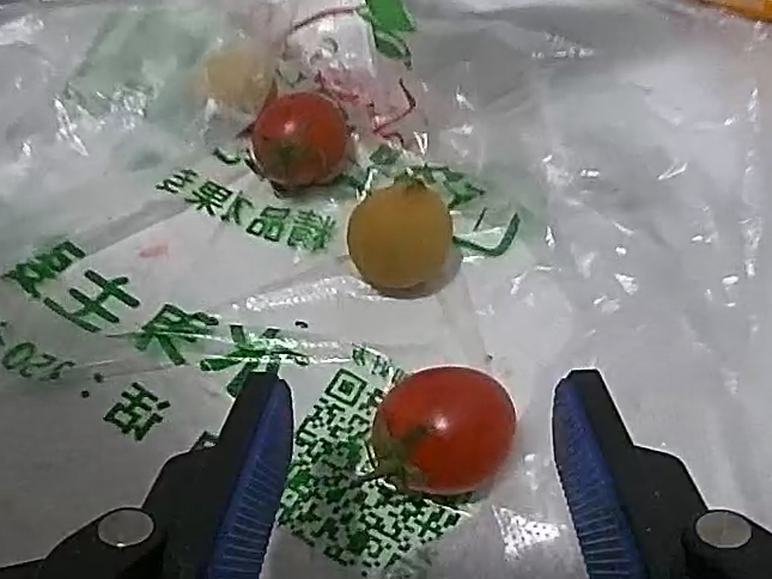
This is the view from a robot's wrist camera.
### As a diptych made by cutting this image in two, which panel shows the part of the plastic bag seen at (146, 299), left or right?
Left

### If the goal is to get the plastic bag seen at (146, 299) farther from the photo's vertical midline, should I tap its left or right side?
Right

